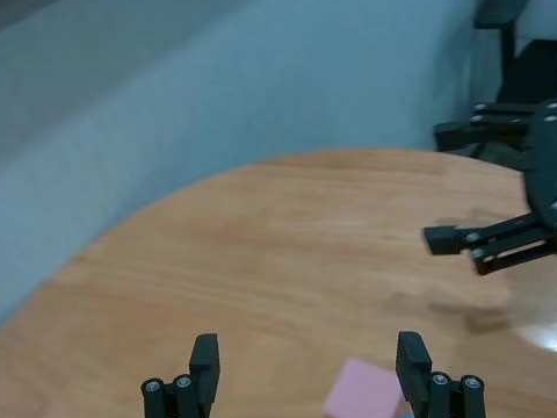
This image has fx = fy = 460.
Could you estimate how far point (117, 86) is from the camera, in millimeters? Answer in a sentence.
From the lens, point (117, 86) is about 463 millimeters away.

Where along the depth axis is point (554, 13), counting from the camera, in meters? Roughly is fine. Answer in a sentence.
The estimated depth of point (554, 13) from the camera is 1.09 meters.

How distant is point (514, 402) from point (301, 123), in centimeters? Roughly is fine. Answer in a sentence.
From point (301, 123) to point (514, 402) it is 53 centimeters.

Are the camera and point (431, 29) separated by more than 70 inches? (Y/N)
N.

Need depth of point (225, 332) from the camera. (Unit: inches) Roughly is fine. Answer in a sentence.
In this image, the depth of point (225, 332) is roughly 14 inches.

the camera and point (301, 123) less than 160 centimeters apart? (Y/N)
Y.

